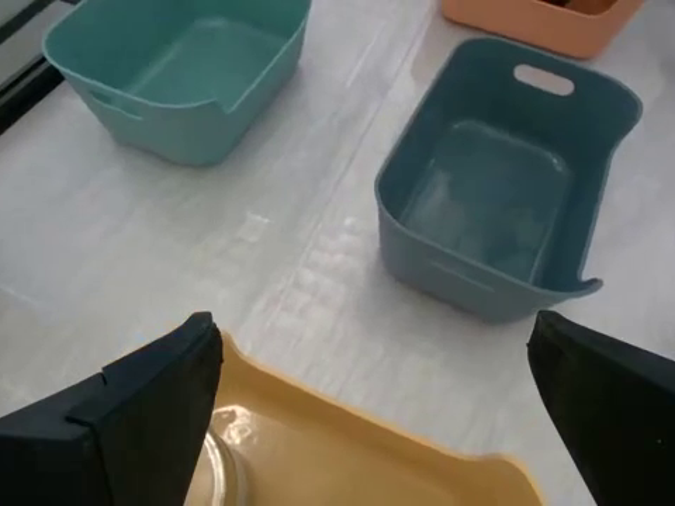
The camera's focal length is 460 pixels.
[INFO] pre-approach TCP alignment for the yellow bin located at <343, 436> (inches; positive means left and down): [0.2, 5.4]
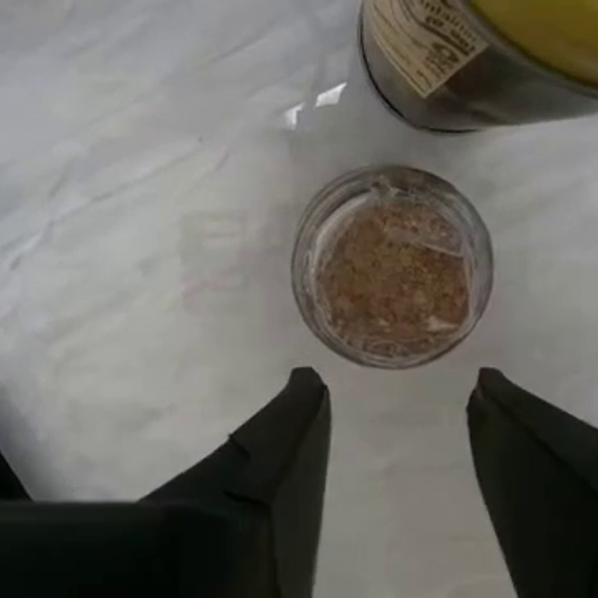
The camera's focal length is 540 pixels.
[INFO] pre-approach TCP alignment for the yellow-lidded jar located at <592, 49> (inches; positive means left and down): [-0.4, -2.4]
